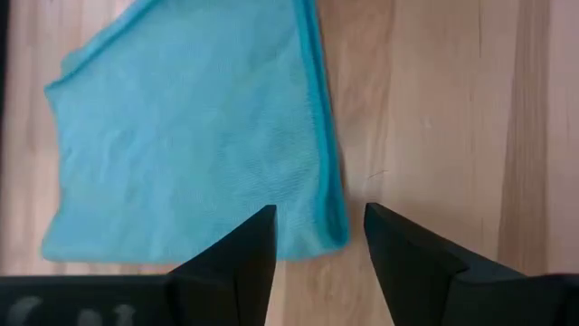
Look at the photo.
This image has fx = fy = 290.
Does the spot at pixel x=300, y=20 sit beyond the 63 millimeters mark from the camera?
yep
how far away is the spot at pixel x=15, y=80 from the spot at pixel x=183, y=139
~358 millimeters
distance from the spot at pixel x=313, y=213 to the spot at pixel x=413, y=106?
~66 millimeters
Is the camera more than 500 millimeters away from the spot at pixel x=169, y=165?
nope
